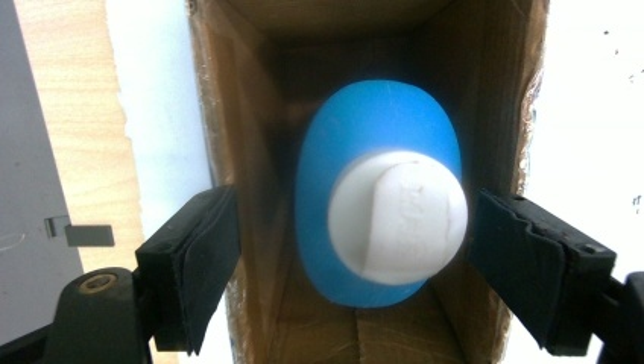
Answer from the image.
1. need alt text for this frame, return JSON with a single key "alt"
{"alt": "Top-down view of a blue bottle with a white cap standing in an open cardboard box, between two black gripper fingers"}
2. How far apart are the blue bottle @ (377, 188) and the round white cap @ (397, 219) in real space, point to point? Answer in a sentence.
The distance from the blue bottle @ (377, 188) to the round white cap @ (397, 219) is 0.8 centimetres.
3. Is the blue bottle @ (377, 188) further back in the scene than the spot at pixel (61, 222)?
nope
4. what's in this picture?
A gripper's view down into an open cardboard box holding a blue bottle with a white cap, with black fingers on either side.
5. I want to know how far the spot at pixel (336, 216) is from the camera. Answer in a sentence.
From the viewpoint of this photo, the spot at pixel (336, 216) is 7.5 centimetres away.
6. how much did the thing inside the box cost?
Can't tell its price from a photo.
